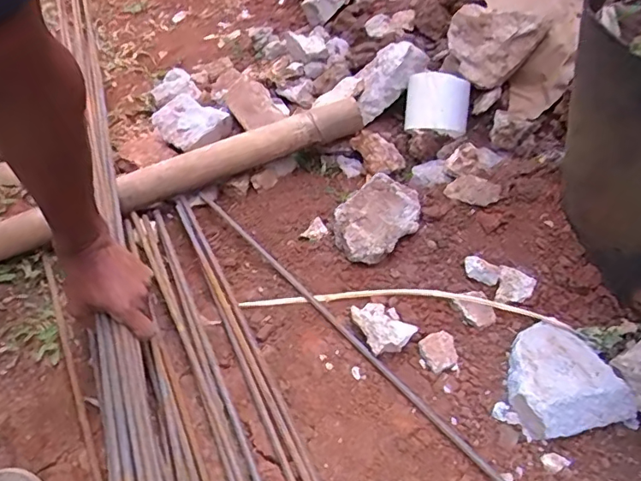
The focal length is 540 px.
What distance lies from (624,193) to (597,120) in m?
0.071

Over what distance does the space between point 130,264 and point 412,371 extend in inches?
12.04

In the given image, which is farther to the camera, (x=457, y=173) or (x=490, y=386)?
(x=457, y=173)

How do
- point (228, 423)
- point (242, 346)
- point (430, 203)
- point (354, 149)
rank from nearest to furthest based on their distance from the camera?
point (228, 423)
point (242, 346)
point (430, 203)
point (354, 149)

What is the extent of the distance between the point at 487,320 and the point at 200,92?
596mm

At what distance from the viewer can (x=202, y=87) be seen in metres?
0.901

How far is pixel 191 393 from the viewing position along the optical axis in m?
0.560

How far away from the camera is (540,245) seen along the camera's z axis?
2.012 feet

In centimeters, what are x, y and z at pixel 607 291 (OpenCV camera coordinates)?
(30.4, 5.4, 56.9)

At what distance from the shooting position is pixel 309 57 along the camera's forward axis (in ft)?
2.770

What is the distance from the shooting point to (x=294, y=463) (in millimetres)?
492

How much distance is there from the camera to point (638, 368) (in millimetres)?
495

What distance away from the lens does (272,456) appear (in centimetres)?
50.9

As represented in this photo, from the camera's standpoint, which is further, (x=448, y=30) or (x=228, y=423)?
(x=448, y=30)

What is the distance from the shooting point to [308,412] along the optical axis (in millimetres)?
531

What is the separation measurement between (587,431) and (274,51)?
716 millimetres

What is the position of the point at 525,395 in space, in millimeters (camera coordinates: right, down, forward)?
(192, 146, 503)

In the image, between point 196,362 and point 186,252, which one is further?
point 186,252

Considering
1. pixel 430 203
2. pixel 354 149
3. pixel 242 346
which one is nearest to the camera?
pixel 242 346

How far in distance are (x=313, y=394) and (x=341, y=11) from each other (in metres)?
0.681

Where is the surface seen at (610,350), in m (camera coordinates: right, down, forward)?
(0.293, 0.111, 0.543)

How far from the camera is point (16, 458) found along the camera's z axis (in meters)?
0.528

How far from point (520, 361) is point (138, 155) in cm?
59.4
